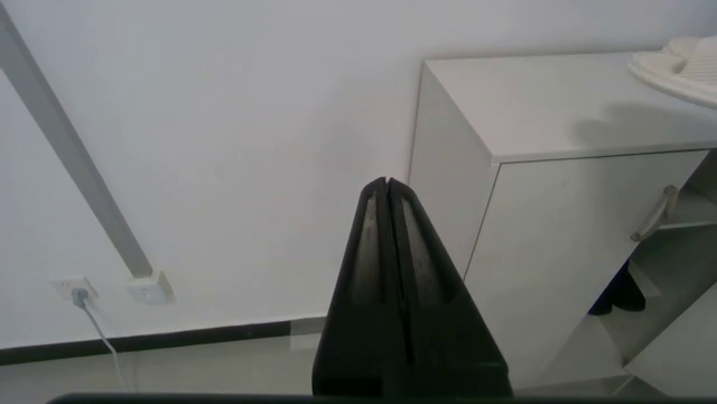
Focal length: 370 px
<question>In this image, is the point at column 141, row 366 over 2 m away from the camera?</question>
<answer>no</answer>
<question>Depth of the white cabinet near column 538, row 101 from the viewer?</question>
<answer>0.447 m</answer>
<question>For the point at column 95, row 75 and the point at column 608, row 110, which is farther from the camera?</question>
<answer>the point at column 95, row 75</answer>
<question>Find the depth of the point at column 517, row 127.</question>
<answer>0.398 m</answer>
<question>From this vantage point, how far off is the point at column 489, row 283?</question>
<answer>0.496 m</answer>
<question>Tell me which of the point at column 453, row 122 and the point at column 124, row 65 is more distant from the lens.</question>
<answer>the point at column 124, row 65</answer>
